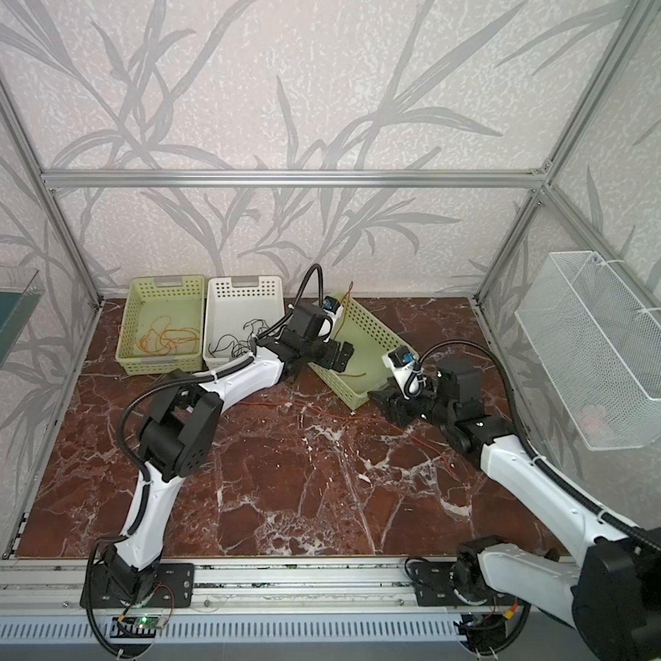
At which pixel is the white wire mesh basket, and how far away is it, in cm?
(628, 383), 62.6 cm
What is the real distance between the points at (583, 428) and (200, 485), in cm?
75.3
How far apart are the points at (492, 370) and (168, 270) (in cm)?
95.2
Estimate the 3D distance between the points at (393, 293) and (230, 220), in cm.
56.1
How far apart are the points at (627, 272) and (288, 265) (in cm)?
76.3
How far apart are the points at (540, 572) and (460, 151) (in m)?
0.85
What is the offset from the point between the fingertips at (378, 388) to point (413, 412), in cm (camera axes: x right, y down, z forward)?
3.6, 2.9, -10.9
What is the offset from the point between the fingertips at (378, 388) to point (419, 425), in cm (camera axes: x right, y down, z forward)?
12.9, 10.6, 11.5
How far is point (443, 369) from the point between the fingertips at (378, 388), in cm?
20.4
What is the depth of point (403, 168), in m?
0.98
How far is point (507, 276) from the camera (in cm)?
116.8
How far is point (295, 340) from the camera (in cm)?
77.0
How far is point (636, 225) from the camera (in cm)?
76.2
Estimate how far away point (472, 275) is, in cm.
123.2
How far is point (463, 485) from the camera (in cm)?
88.0
